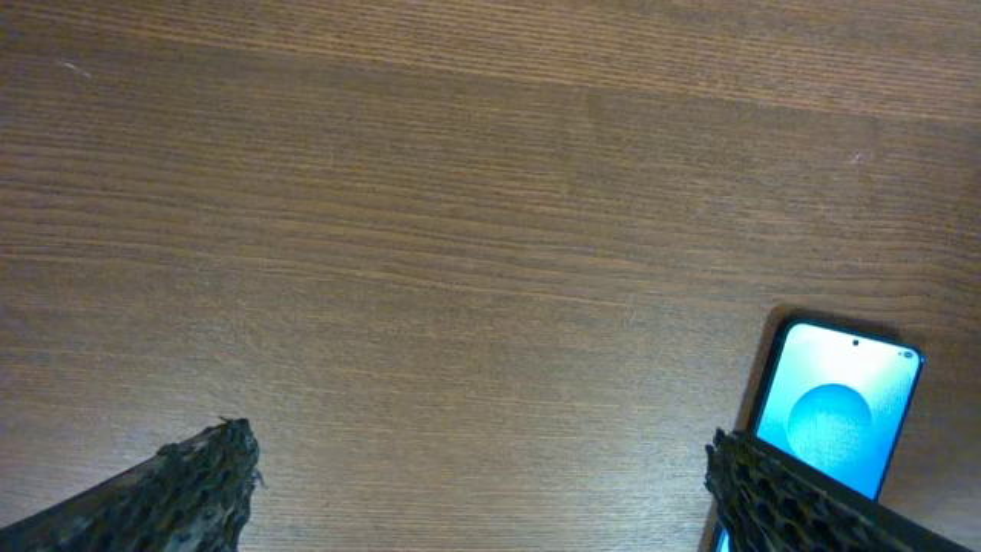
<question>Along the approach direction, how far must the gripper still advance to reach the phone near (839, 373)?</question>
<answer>0.138 m</answer>
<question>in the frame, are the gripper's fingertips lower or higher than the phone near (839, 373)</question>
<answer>lower</answer>
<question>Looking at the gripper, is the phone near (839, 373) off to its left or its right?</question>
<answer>right</answer>
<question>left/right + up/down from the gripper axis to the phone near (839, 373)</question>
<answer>right by 0.181 m, down by 0.086 m</answer>
